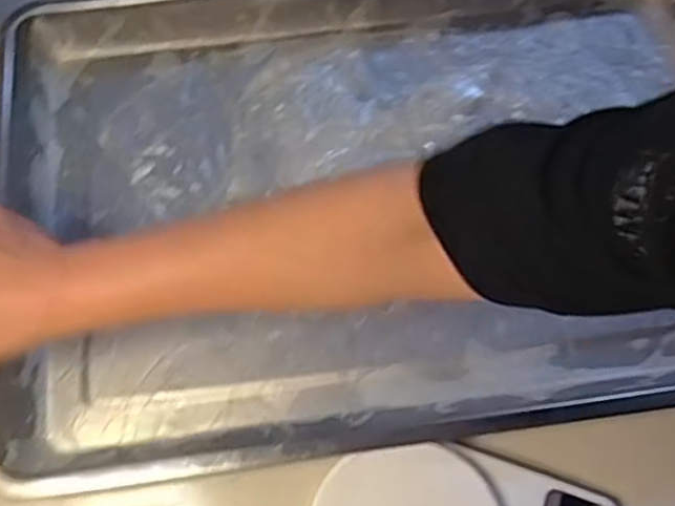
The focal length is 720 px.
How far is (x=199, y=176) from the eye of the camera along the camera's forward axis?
59.1 cm

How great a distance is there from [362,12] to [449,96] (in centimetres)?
11.7

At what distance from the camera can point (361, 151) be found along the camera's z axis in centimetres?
58.4

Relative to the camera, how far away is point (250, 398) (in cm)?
53.7

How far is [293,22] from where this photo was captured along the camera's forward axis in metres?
0.65

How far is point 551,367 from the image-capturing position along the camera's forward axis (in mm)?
536

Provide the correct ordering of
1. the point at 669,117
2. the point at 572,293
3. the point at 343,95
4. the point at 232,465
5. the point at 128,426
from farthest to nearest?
the point at 343,95, the point at 128,426, the point at 232,465, the point at 572,293, the point at 669,117

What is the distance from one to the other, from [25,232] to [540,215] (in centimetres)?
32.1

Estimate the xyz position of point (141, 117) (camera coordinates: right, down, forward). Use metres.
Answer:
(-0.167, -0.117, 0.612)

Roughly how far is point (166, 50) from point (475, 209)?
1.327 ft

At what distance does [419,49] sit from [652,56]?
20.9cm

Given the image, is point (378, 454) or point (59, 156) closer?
point (378, 454)

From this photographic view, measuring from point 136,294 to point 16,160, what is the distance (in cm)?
23.6

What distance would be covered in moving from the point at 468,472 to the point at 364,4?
1.354 feet

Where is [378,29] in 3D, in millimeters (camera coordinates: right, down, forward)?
(38, -205, 649)

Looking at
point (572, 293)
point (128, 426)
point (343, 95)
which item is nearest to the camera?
point (572, 293)

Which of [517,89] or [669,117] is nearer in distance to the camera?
[669,117]

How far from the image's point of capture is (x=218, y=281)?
1.332 ft

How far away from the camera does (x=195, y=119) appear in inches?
23.96

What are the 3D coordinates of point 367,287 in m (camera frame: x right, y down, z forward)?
(0.017, 0.018, 0.393)

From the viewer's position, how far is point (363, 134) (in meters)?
0.59

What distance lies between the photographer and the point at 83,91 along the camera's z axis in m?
0.63

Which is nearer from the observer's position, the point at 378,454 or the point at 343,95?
the point at 378,454
